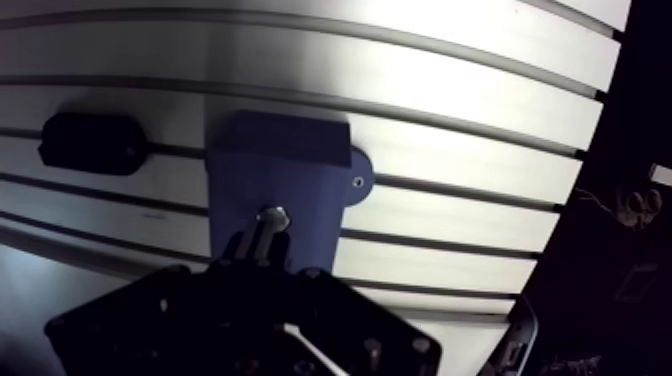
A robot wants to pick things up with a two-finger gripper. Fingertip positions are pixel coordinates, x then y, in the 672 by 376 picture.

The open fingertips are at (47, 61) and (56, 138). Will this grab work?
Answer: No

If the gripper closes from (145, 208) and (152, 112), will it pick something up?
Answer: No

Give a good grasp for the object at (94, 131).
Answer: [[90, 102], [97, 178]]

